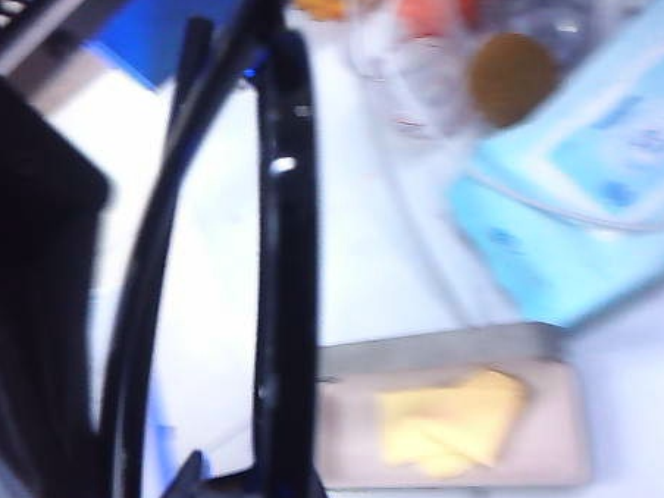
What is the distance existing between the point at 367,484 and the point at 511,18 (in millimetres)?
329

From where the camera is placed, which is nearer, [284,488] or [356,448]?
[284,488]

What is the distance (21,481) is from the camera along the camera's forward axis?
83mm

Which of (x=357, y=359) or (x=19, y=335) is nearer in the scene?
(x=19, y=335)

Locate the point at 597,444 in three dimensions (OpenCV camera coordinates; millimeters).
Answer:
(141, 103, 369)

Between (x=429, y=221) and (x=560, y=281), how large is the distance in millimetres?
112

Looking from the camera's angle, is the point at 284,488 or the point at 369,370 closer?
the point at 284,488

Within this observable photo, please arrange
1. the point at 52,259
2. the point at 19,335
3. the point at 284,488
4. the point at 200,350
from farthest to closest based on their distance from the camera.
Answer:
1. the point at 200,350
2. the point at 52,259
3. the point at 19,335
4. the point at 284,488

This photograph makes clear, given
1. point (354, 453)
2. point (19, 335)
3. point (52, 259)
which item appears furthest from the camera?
point (354, 453)

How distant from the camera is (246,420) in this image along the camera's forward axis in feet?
1.535

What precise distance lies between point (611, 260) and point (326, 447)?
0.674 feet

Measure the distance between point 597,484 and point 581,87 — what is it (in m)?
0.221

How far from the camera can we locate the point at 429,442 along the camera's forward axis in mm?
397

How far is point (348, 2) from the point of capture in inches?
20.56

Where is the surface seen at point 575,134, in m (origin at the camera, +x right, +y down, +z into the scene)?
(0.141, -0.067, 0.389)

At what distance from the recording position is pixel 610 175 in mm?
372

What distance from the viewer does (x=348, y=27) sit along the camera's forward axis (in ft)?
1.827

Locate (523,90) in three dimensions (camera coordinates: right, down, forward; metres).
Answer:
(0.116, -0.096, 0.404)

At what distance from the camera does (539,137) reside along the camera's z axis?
399 millimetres

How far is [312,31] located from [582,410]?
14.77 inches

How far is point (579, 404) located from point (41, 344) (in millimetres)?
322

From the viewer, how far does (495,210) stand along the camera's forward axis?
397mm

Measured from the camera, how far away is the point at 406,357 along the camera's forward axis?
1.325ft
